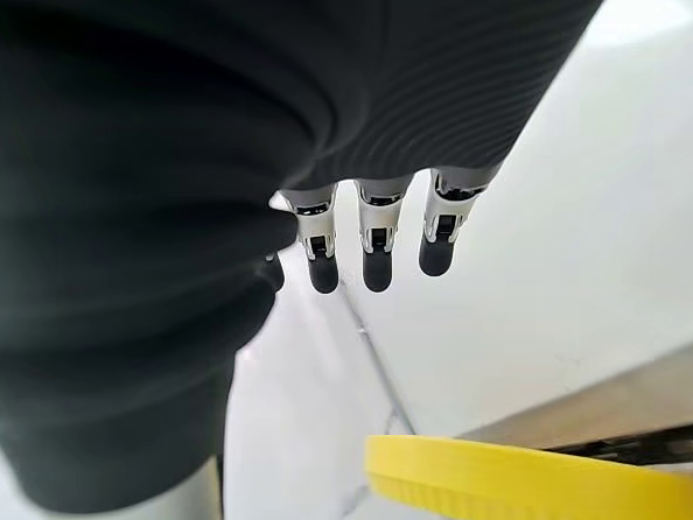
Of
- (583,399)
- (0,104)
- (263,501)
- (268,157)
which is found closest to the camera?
(0,104)

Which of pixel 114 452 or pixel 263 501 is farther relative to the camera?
pixel 263 501

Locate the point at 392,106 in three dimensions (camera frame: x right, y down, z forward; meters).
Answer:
(0.009, -0.030, 0.075)

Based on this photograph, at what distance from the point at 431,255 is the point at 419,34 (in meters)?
0.119

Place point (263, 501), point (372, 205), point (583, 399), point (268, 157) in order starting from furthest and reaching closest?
point (263, 501) > point (583, 399) > point (372, 205) > point (268, 157)

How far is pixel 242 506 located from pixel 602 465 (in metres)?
0.506

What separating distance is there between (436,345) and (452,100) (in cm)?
46.5

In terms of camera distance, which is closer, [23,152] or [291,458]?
[23,152]

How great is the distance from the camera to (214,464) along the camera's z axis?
76 mm

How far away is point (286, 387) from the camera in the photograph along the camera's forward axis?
0.555 m

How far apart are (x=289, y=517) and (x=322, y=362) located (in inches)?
8.57

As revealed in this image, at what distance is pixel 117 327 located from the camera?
0.055 metres

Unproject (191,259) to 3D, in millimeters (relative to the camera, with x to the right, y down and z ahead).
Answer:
(-24, 0, 56)

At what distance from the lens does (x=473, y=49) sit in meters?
0.066

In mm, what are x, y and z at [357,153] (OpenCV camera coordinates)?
(3, -25, 88)

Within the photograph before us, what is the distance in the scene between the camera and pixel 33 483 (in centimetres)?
5.8

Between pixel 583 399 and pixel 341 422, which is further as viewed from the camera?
pixel 341 422

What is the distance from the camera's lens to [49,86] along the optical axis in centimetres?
4.2

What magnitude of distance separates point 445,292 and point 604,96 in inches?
10.76

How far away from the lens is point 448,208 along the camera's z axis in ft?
0.467

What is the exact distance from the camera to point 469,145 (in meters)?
0.091

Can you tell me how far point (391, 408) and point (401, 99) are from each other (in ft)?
1.767

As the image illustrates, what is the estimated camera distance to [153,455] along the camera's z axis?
0.202 feet
